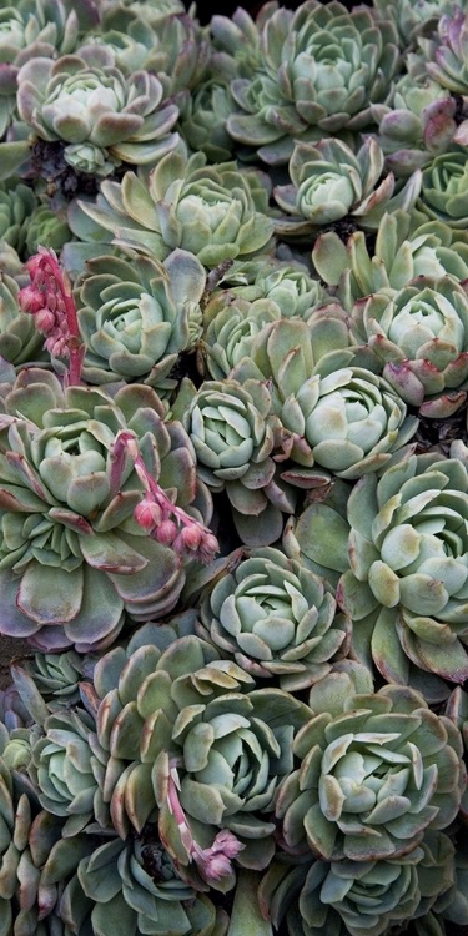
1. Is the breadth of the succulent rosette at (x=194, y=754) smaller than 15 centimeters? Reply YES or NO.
YES
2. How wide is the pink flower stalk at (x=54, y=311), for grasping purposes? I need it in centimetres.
around 2.3 centimeters
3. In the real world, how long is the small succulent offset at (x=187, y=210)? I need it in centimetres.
around 9.8 centimeters
